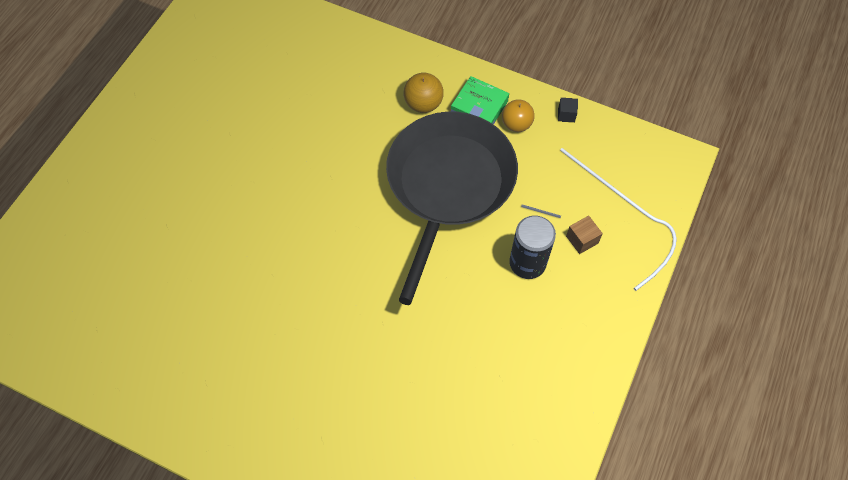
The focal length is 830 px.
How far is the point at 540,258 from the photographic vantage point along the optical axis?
1387mm

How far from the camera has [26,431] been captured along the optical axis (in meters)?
1.981

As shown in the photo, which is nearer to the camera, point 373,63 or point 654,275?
point 654,275

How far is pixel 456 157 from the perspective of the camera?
1571mm

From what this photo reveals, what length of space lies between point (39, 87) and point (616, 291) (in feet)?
5.996

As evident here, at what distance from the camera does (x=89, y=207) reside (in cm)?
152.9

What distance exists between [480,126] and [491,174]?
94mm

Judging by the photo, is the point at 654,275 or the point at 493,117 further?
the point at 493,117

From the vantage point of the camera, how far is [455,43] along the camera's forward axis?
8.181 feet

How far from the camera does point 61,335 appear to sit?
142.0 centimetres

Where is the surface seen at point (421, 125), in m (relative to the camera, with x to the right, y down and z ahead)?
(-0.005, -0.215, 1.567)

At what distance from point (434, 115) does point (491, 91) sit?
5.11 inches

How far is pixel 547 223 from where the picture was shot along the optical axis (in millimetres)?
1377

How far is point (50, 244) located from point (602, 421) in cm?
101.3

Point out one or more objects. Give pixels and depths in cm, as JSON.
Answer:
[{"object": "box", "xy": [480, 100], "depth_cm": 159.9}, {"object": "block", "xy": [584, 234], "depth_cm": 145.7}]

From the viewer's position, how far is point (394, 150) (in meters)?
1.539

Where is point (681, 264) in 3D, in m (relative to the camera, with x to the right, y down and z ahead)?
(0.671, 0.064, 2.172)

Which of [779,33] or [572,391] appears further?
[779,33]
